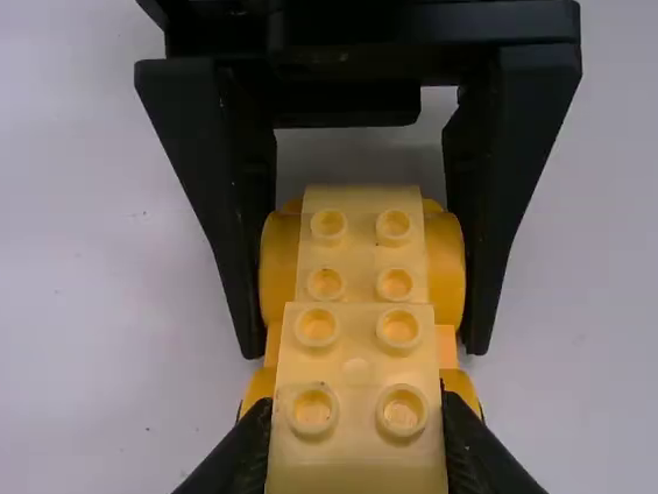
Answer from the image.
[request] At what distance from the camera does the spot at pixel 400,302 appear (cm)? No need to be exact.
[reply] Around 10 centimetres.
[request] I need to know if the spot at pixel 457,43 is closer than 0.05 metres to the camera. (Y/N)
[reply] N.
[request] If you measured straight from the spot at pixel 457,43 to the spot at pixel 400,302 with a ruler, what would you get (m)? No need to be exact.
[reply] Around 0.06 metres.
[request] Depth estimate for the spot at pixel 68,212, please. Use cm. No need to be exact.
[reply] Around 17 centimetres.
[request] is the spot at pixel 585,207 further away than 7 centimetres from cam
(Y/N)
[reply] Y.
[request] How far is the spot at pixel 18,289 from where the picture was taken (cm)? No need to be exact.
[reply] Around 16 centimetres.
